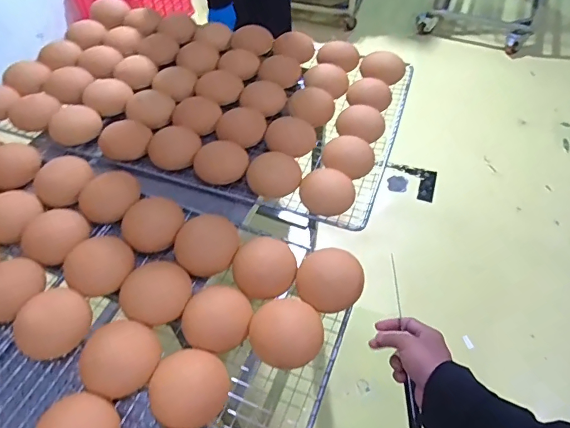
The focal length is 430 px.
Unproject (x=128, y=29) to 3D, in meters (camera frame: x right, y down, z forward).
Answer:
(-0.390, -0.461, 1.074)

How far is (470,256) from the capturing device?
5.879ft

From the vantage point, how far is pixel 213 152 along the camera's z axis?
809mm

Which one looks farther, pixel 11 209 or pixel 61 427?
pixel 11 209

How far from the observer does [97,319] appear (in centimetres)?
65.9

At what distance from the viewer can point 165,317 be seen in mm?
633

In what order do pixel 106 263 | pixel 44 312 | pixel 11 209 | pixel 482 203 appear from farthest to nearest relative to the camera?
pixel 482 203
pixel 11 209
pixel 106 263
pixel 44 312

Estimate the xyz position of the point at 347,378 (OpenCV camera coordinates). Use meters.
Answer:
(0.201, 0.526, 1.378)

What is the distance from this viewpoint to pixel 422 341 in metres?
0.514

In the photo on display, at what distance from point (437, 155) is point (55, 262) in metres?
1.813

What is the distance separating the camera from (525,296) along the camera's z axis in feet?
5.498

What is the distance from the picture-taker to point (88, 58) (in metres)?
0.993

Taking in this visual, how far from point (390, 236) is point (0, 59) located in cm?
214.4

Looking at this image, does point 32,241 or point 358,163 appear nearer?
point 32,241

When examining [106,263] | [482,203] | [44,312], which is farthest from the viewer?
[482,203]

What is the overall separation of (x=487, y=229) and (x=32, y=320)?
67.61 inches

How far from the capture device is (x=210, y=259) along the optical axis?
0.683m

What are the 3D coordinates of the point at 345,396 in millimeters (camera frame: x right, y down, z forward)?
(190, 573, 1350)

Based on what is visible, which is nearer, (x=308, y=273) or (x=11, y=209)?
(x=308, y=273)

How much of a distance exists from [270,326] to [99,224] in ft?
1.219

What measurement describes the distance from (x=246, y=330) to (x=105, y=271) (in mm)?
244

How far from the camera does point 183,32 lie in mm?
1088

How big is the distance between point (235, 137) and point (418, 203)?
1.251m
